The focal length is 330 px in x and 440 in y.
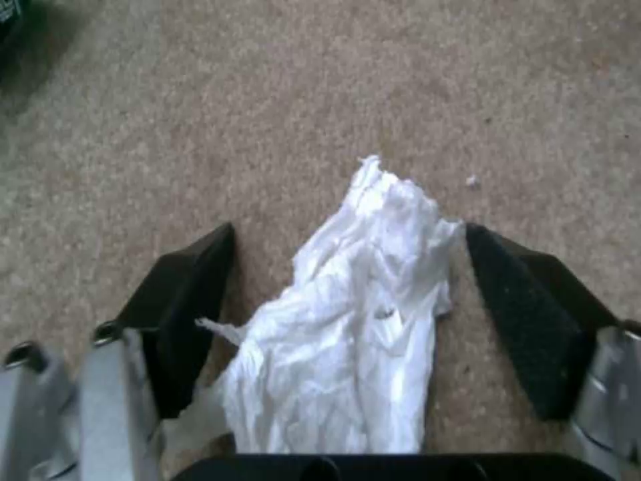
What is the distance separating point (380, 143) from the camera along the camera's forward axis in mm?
145

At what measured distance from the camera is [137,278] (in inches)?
4.92

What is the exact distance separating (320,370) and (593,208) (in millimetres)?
123

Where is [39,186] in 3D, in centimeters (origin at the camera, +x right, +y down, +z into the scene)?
(-12.4, -1.7, 14.0)

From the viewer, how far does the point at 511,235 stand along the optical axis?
0.421 ft

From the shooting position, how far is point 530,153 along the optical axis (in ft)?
0.465

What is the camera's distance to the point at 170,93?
157 mm

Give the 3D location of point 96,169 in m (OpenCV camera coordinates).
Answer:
(-0.100, -0.023, 0.142)

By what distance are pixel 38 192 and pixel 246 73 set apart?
0.326 feet

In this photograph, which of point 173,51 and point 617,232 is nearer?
point 617,232

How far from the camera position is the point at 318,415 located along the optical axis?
94 millimetres

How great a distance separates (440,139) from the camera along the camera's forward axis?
0.145m

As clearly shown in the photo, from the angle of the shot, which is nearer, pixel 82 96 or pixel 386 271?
pixel 386 271

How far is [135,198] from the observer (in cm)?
13.7

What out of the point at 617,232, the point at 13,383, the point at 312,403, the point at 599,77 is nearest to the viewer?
the point at 13,383

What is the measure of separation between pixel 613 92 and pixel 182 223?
0.665ft

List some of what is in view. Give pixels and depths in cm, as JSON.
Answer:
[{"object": "crumpled tissue", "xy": [347, 320], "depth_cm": 10.3}]

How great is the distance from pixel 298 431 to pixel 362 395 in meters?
0.021
